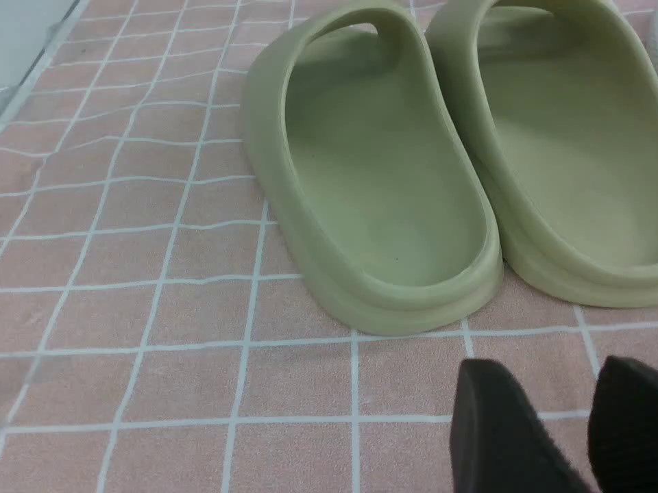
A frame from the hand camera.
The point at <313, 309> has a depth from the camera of two hundred eighty-nine millimetres.
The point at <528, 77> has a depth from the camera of three hundred fifty-nine millimetres.
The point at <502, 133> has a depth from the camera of three hundred thirty millimetres.
